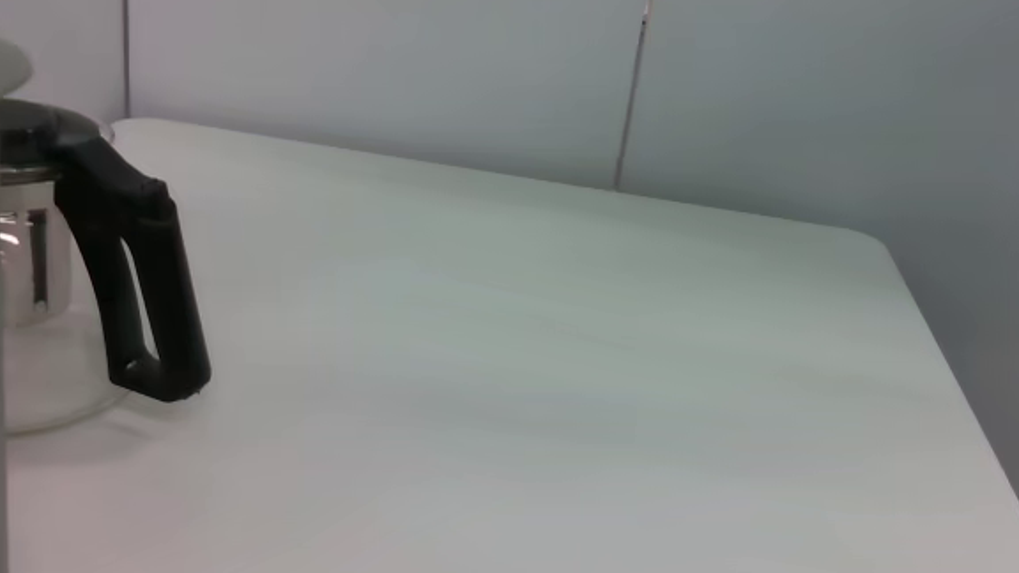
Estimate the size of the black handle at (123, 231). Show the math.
Physical size ~ 10.9 cm
Edges: (96, 141), (175, 399)
Size in pixels = sqrt((175 - 96)**2 + (399 - 141)**2) = 270 px
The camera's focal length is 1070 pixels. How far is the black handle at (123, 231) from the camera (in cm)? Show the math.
Depth = focal length * physical size / size in pixels = 1070 * 10.9 / 270 = 43.2 cm
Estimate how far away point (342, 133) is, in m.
0.857
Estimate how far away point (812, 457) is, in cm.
51.0
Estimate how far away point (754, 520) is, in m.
0.456
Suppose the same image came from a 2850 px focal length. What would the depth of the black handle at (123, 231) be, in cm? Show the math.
Depth = focal length * physical size / size in pixels = 2850 * 10.9 / 270 = 115.1 cm
